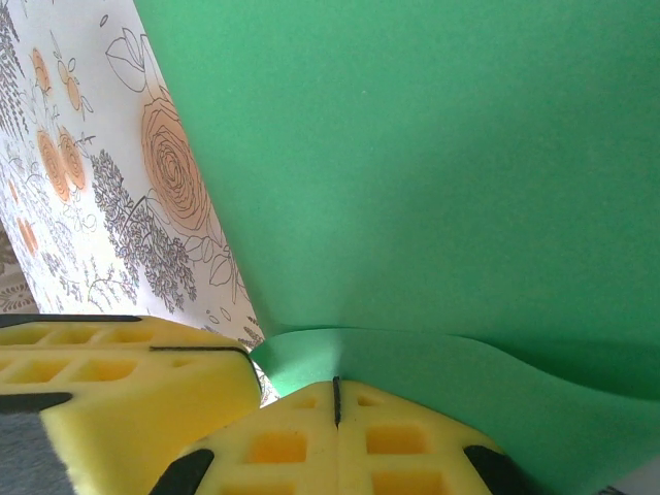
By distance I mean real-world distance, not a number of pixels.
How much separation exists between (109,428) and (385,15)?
0.08 meters

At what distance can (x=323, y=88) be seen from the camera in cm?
6.8

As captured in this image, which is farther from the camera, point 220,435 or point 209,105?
point 209,105

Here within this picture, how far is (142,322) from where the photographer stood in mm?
106

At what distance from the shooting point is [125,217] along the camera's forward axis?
0.528 feet

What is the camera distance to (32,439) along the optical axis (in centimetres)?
6.3

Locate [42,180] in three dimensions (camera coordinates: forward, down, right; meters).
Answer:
(0.249, -0.041, -0.182)

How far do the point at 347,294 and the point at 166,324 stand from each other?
55mm

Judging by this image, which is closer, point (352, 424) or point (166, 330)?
point (352, 424)

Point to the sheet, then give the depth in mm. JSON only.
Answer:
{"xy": [433, 155], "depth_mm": 58}

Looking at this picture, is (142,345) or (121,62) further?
(121,62)

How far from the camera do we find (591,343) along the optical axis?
5.0cm

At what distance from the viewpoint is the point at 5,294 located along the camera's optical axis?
55.3 cm

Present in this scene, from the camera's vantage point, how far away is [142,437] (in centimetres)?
7.1

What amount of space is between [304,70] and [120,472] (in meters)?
0.08

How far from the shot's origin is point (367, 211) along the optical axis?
6.9cm

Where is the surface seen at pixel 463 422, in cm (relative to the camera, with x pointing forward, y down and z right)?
(6.9, 3.0, 2.2)

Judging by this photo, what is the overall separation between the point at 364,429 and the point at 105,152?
0.468 ft
